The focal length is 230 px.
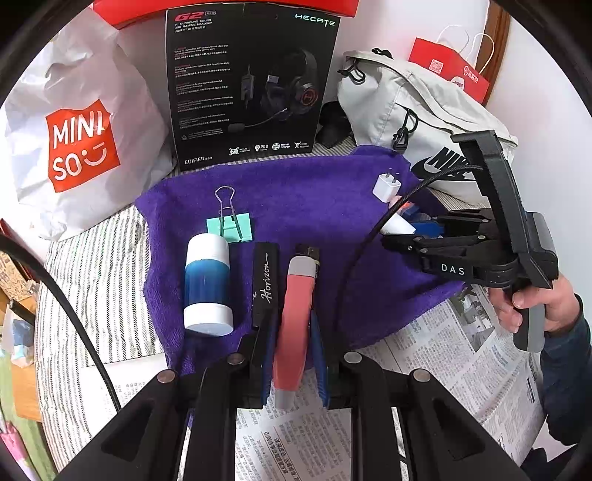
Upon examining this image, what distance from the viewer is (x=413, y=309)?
188 millimetres

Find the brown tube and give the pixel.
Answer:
(309, 254)

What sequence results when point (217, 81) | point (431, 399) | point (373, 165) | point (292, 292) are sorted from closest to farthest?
point (431, 399), point (292, 292), point (217, 81), point (373, 165)

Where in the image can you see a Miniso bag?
(78,141)

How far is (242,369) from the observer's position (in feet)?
0.244

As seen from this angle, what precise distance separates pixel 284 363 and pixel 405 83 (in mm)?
353

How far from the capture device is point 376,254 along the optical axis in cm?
22.5

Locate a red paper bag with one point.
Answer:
(451,70)

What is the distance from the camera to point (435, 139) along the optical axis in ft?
0.842

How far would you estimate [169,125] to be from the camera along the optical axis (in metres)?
0.231

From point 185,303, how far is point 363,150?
0.307 metres

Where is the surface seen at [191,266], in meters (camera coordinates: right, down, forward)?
(-0.074, 0.007, 0.156)

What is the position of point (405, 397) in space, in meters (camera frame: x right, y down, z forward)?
(0.041, 0.050, 0.062)

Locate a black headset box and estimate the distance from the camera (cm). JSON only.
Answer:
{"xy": [252, 85], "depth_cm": 21.7}

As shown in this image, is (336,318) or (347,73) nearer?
(336,318)

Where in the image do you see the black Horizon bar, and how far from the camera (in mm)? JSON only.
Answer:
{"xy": [266, 281], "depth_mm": 180}

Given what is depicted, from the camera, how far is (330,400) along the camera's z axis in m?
0.066

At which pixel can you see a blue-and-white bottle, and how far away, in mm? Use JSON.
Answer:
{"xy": [207, 281], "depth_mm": 149}

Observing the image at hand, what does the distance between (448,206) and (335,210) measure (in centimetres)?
23.0

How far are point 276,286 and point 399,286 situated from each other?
4.75 inches

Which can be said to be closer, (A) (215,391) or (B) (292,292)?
(A) (215,391)

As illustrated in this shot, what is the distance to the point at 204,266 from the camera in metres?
0.155

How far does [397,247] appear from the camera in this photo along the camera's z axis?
0.685ft
